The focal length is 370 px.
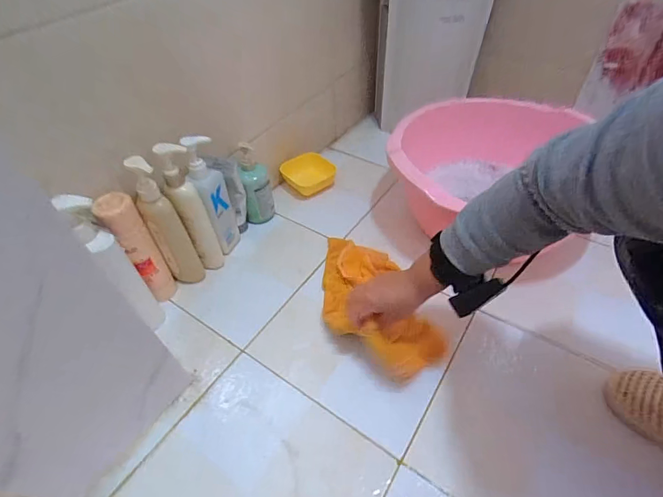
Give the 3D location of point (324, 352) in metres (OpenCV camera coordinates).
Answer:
(-0.011, 0.173, 0.614)

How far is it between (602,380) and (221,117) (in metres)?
1.095

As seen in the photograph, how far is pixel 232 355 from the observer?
61.7cm

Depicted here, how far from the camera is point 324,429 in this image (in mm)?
535

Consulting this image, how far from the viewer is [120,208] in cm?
56.0

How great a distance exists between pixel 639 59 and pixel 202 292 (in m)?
1.146

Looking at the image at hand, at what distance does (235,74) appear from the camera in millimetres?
1001

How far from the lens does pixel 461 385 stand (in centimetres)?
57.5

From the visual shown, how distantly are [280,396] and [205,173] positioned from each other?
1.305ft

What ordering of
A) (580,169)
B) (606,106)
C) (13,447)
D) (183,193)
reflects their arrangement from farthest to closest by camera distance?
(606,106) > (183,193) > (13,447) > (580,169)

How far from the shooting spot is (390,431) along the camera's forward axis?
529 millimetres

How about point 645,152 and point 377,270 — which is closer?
point 645,152

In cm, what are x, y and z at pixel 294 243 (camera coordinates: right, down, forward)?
(-7.8, -1.1, 78.1)

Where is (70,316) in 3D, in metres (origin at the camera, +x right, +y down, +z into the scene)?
(-0.360, 0.094, 0.511)

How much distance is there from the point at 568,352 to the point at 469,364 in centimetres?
16.6

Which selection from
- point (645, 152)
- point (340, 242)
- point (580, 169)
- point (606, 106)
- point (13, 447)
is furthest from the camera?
point (606, 106)

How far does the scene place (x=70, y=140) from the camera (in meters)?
0.545

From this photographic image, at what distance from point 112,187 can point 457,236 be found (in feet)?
1.756

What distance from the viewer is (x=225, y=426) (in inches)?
20.94

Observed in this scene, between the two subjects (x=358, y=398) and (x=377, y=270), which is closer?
(x=358, y=398)

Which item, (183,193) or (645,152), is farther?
(183,193)

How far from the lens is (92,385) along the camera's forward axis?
515mm

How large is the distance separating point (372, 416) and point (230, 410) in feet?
0.687
